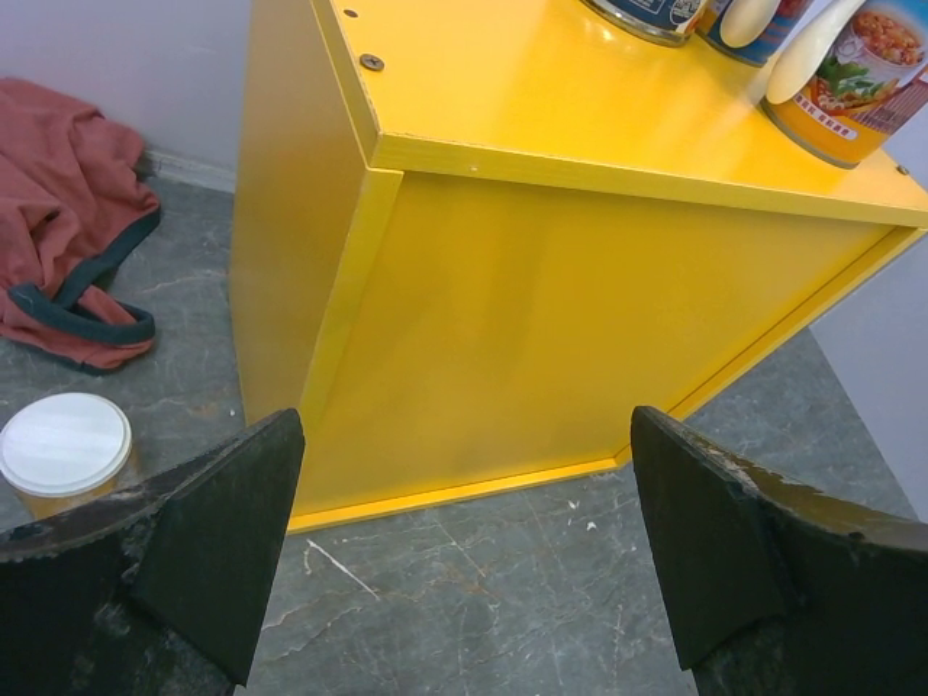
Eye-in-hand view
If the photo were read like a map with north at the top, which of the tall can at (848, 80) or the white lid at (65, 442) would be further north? the tall can
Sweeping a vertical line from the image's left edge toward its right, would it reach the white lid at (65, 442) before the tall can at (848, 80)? yes
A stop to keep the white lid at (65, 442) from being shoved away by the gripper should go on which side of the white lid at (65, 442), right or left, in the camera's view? left
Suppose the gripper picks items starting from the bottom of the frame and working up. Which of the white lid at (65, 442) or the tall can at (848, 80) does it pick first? the white lid
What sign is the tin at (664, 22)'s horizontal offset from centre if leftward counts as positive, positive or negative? negative
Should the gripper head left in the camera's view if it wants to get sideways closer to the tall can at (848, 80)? no
